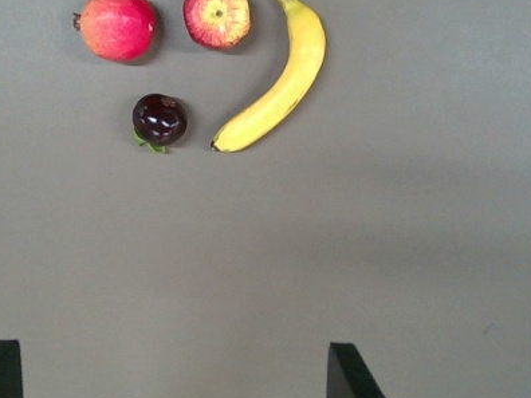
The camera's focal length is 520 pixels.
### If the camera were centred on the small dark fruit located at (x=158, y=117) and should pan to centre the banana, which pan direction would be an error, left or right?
left

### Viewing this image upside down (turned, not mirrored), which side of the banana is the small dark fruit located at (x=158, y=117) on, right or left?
right

